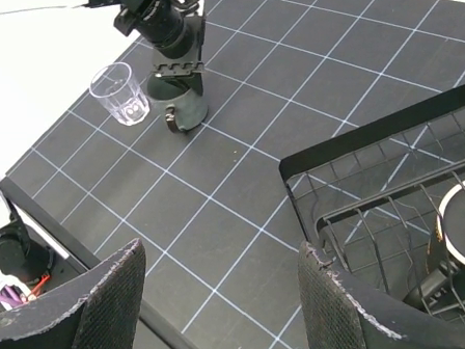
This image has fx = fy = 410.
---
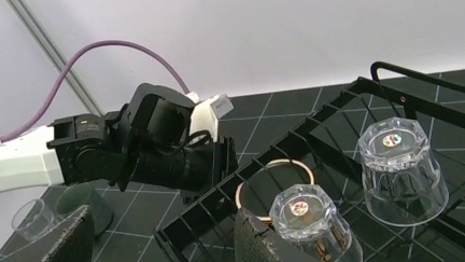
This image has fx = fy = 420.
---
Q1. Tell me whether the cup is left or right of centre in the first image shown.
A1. left

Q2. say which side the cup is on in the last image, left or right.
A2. right

